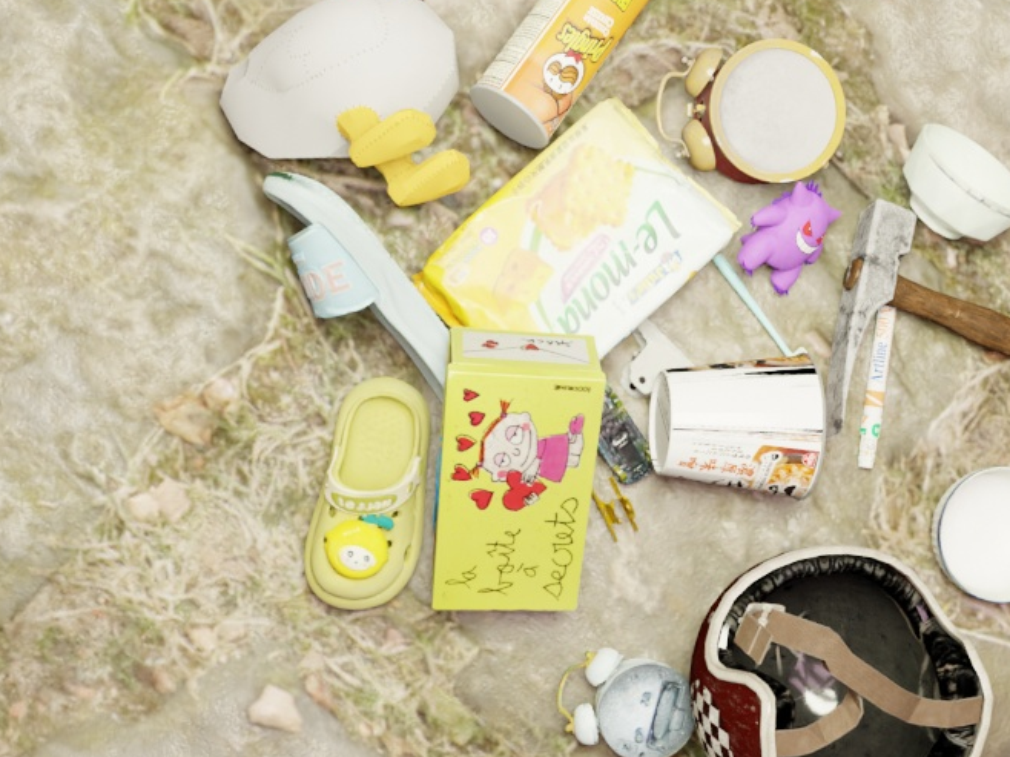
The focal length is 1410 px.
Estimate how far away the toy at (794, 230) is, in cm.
120.5
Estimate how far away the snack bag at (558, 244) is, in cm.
116.4
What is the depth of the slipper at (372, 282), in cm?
112.6
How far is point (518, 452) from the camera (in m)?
1.064
